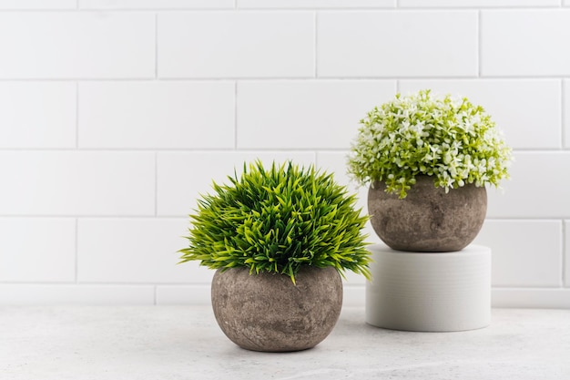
size winner the round concrete pot at (277, 307) or the white flowering plant at (428, 144): white flowering plant
shallower of the subway tile at (511, 107) and the white flowering plant at (428, 144): white flowering plant
Euclidean distance the decorative plant at (278, 223) to the subway tile at (511, 107) (cm): 33.3
real distance the white flowering plant at (428, 144) to the ribbed white stand at (429, 290) (cm): 12.2
